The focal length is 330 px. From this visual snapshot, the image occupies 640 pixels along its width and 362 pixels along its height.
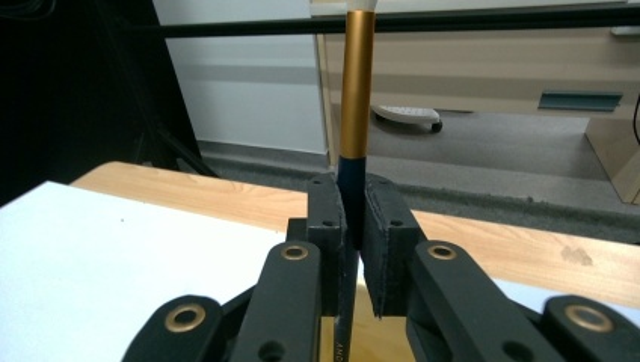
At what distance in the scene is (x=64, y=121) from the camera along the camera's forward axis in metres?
1.140

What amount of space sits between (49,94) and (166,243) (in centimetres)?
109.0

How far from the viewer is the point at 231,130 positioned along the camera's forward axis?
167.5 centimetres

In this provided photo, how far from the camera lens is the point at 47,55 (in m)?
1.065

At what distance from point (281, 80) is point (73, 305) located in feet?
4.066

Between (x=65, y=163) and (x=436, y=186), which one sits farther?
(x=436, y=186)

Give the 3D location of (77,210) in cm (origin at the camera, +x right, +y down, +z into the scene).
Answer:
(-32.1, 4.0, 43.2)

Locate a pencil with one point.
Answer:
[355,97]

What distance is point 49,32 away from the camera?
105.8 cm

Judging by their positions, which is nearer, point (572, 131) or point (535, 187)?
point (535, 187)

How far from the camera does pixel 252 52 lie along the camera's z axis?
54.58 inches

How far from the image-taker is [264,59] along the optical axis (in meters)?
1.388

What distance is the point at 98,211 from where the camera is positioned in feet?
1.394

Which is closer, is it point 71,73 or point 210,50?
point 71,73

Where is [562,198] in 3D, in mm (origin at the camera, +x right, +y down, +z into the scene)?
(953, 70, 1277)

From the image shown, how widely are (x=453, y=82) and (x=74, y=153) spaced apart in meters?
1.412

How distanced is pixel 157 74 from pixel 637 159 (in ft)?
6.147

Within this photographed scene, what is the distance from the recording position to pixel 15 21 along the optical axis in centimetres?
98.3
